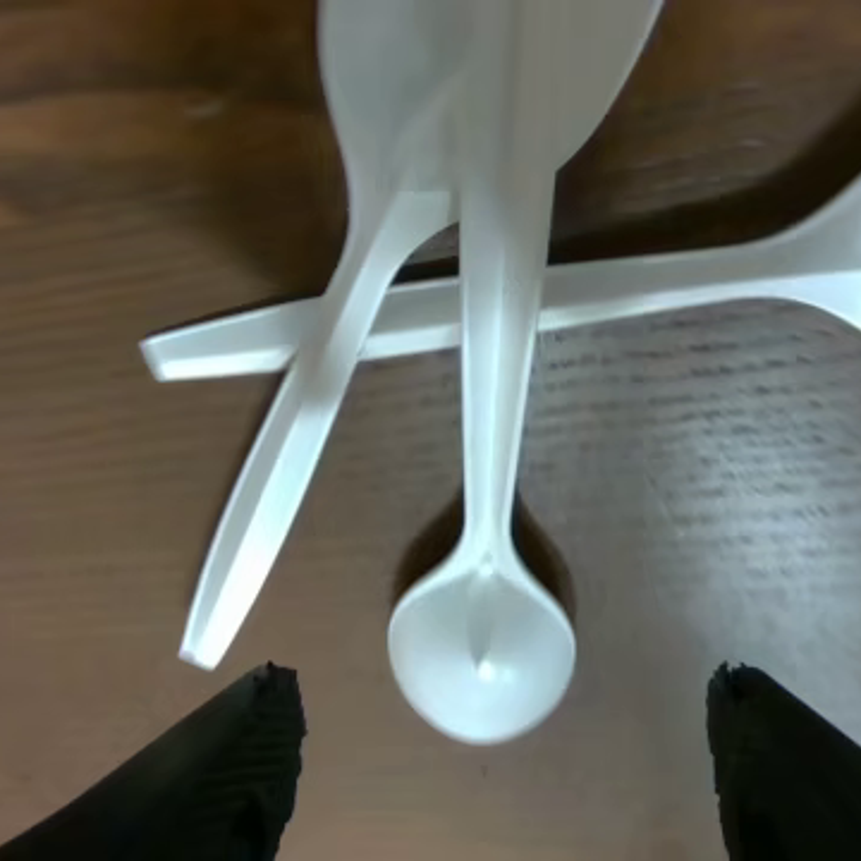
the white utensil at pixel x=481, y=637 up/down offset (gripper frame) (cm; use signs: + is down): 2.5
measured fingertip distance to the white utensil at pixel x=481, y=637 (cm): 4.9
